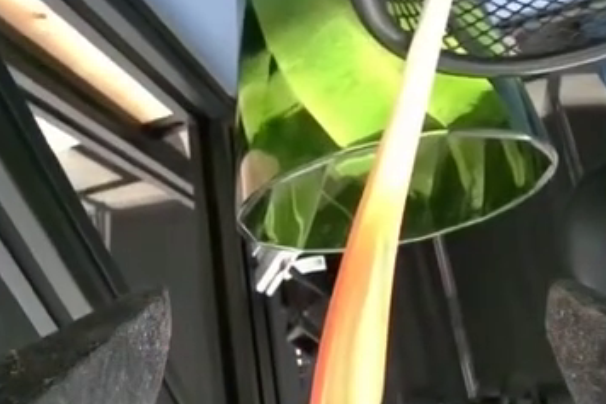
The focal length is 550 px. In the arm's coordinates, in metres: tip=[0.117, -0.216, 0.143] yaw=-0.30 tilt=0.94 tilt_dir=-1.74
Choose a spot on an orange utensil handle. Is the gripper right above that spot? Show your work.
Orange utensil handle: pixel (366, 256)
Where the gripper would land: (348, 250)
Error right in the image ≈ 0.004 m
Error up in the image ≈ -0.004 m
Image right, in the arm's axes = (cos(yaw), sin(yaw)) = (cos(-0.30), sin(-0.30)) = (0.955, -0.296)
Image up, in the arm's axes = (-sin(yaw), cos(yaw)) = (0.296, 0.955)
Move = error right · image right + error up · image up = 0.004 · (0.955, -0.296) + (-0.004) · (0.296, 0.955) = (0.003, -0.005) m
New position = tip + move = (0.117, -0.216) + (0.003, -0.005) = (0.120, -0.221) m
Distance to move = √(0.003² + (-0.005)²) = 0.006 m
Lined up (within 0.02 m)? 0.006 < 0.02, so yes
